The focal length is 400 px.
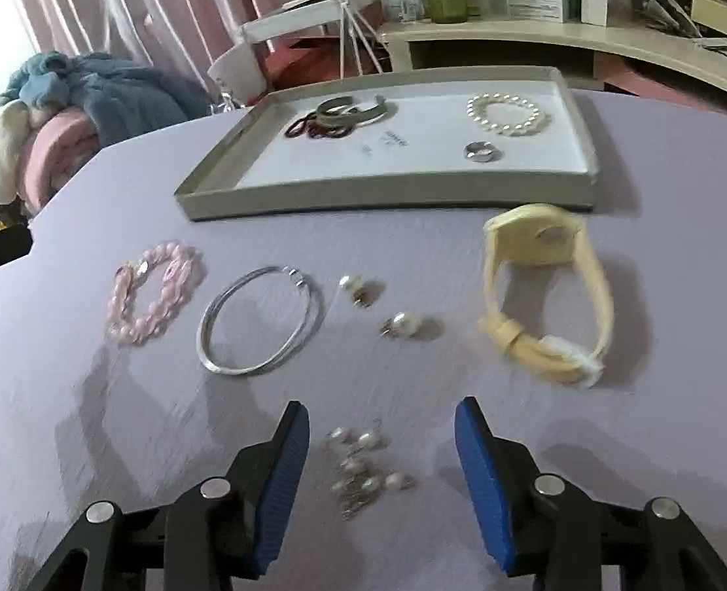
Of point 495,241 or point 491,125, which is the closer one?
point 495,241

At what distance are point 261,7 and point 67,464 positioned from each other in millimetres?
1114

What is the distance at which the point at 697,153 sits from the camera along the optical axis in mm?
224

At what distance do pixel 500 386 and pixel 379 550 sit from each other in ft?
0.27

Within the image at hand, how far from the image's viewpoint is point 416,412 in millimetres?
159

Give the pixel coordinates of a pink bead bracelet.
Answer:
(154, 302)

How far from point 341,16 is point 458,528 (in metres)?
0.71

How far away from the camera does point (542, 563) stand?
0.197 feet

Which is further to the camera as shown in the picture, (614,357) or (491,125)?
(491,125)

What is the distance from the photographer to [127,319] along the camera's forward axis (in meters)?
0.25

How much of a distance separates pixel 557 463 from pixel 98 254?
0.40 m

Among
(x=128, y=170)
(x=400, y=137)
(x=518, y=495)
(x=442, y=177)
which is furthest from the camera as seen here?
(x=128, y=170)

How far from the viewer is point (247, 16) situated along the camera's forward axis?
2.910 ft

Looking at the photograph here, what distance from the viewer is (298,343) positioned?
0.20 meters

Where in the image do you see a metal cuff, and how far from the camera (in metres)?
(344,116), 0.337 metres

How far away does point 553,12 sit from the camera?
53.3 cm

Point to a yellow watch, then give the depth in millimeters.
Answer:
[544, 302], 177 millimeters

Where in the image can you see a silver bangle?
(259, 328)

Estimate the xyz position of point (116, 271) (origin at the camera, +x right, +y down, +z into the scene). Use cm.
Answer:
(-19.2, -2.0, 27.1)

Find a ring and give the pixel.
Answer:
[480, 151]

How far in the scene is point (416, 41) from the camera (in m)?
0.60

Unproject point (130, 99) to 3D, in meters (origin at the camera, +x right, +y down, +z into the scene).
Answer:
(-0.645, -0.540, 0.882)

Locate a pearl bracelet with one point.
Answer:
(507, 114)
